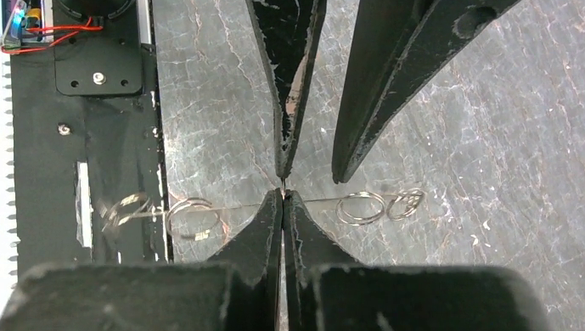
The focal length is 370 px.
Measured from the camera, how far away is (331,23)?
40.9 cm

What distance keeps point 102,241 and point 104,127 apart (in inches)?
3.87

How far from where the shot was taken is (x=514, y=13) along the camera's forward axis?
500mm

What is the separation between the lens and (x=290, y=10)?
8.3 centimetres

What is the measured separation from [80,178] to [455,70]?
429 mm

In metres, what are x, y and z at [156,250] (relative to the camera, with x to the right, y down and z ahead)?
(-0.119, 0.075, 0.321)

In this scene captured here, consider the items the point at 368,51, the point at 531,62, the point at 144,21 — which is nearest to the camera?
the point at 368,51

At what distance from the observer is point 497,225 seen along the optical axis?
438mm

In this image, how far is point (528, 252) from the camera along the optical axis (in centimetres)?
44.6

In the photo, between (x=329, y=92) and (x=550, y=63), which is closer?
(x=329, y=92)

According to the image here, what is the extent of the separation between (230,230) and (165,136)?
106mm

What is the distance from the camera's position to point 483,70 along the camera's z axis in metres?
0.468

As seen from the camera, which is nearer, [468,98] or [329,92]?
[329,92]

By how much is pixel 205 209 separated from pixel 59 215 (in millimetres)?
119

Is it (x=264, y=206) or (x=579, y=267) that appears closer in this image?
(x=264, y=206)

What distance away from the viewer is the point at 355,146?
126 mm

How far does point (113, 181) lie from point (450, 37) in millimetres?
304

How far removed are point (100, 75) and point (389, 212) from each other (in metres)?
0.311

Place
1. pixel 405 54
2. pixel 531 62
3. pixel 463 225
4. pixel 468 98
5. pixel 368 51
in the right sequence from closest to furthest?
1. pixel 405 54
2. pixel 368 51
3. pixel 463 225
4. pixel 468 98
5. pixel 531 62

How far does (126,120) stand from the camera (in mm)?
327

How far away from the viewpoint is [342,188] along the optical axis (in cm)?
38.4

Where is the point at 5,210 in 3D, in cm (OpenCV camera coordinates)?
(-23.0, 3.6, 28.9)

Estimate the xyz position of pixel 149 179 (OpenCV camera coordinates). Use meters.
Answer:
(-0.129, 0.012, 0.327)
